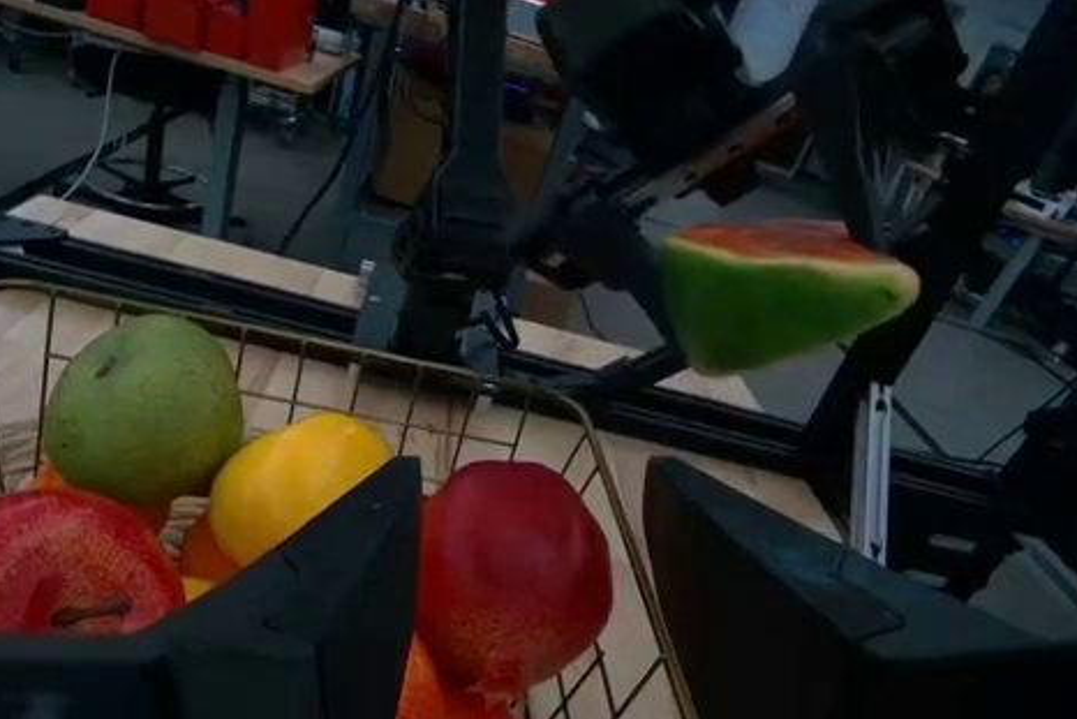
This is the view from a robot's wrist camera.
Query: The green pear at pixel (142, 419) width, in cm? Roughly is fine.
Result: 7 cm
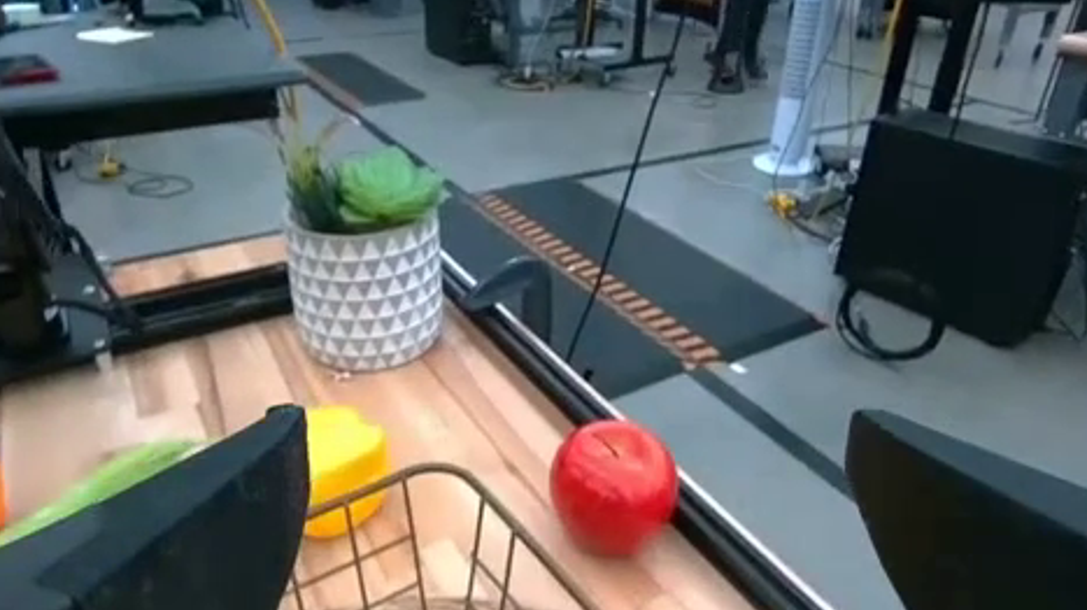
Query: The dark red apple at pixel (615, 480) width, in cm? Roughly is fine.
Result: 8 cm
